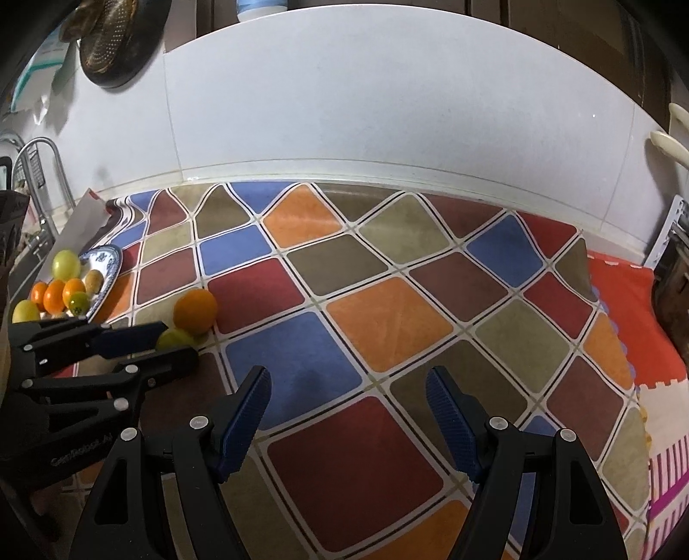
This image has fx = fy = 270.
(1) So how far away from us is the spot at pixel [411, 468] in this picture?
Solution: 113 millimeters
(2) What's the depth to the spot at pixel [434, 312]?
Solution: 189 millimeters
(3) How far does the spot at pixel [404, 243] lie from the point of view of this shot?
Solution: 248 millimeters
(4) Which is nearer in depth, the spot at pixel [211, 426] or the spot at pixel [572, 252]?
Solution: The spot at pixel [211, 426]
(5) Need depth of the spot at pixel [251, 88] from the camera.
Solution: 212 millimeters
(6) distance from the spot at pixel [572, 252] to the spot at pixel [404, 243]?
Solution: 203 millimeters
